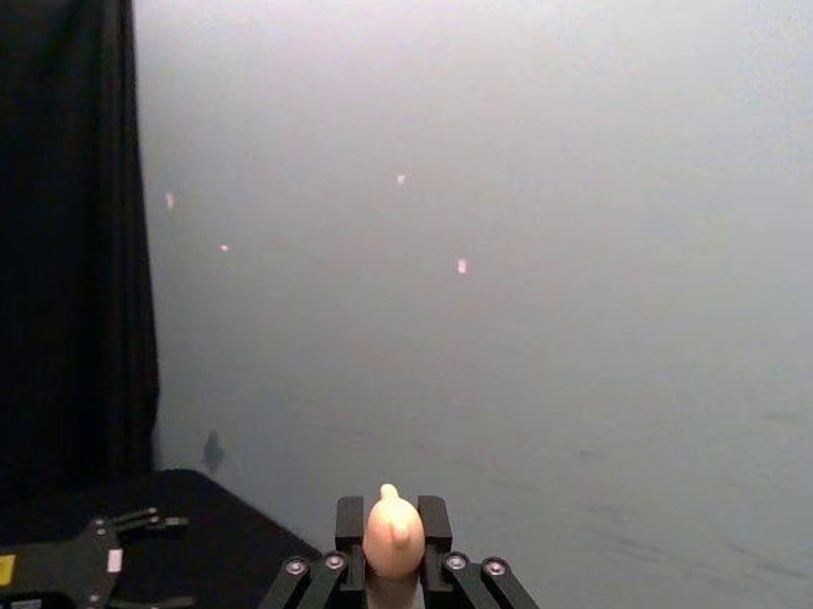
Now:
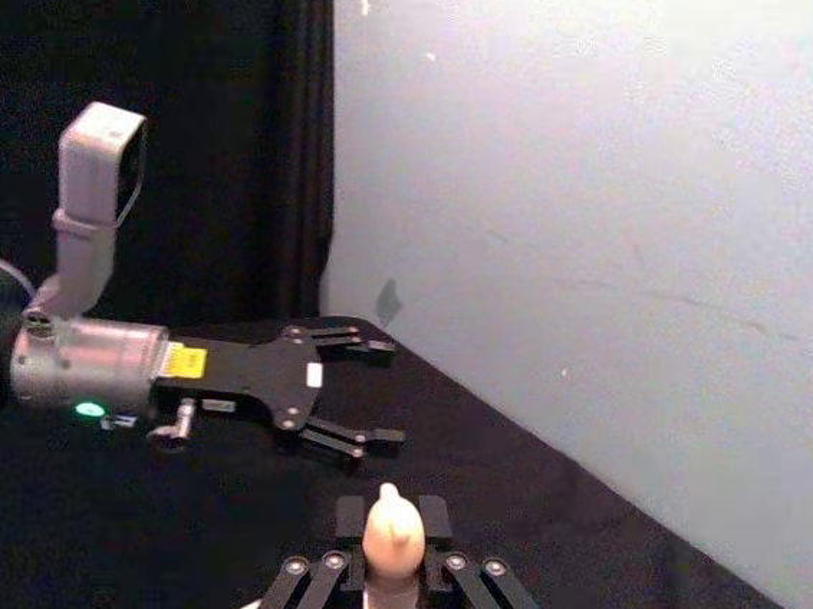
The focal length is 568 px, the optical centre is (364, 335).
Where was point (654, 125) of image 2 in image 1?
[380, 314]
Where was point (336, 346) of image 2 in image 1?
[136, 529]
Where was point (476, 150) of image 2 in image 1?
[266, 323]
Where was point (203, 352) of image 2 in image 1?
[11, 558]
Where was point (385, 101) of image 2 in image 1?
[193, 277]
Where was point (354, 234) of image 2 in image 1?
[178, 390]
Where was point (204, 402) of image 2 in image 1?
[12, 605]
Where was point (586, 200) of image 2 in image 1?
[347, 367]
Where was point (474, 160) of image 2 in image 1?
[266, 331]
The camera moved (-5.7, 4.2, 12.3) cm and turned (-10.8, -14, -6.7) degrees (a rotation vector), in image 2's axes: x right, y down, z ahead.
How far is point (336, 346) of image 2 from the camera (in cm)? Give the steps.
In image 1: (136, 529)
Lens distortion: small
With the camera's turn undone = (136, 529) rotated by (10.8, 14, 6.7) degrees = (279, 390)
Shift in x = 279 - 336 = -57 px
Pixels from centre = 279 - 364 = -85 px
Depth = (focal length * move right - pixels from centre * move ahead) / shift = (568 * (-5.7) - (-85) * 12.3) / (-57) = (-3237.6 - (-1045.5)) / (-57) = -2192.1 / (-57) = 38.5 cm
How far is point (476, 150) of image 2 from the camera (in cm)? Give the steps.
In image 1: (266, 323)
Lens distortion: small
With the camera's turn undone = (266, 323) rotated by (10.8, 14, 6.7) degrees = (414, 211)
Shift in x = 414 - 476 = -62 px
Pixels from centre = 414 - 364 = 50 px
Depth = (focal length * move right - pixels from centre * move ahead) / shift = (568 * (-5.7) - 50 * 12.3) / (-62) = (-3237.6 - 615) / (-62) = -3852.6 / (-62) = 62.1 cm
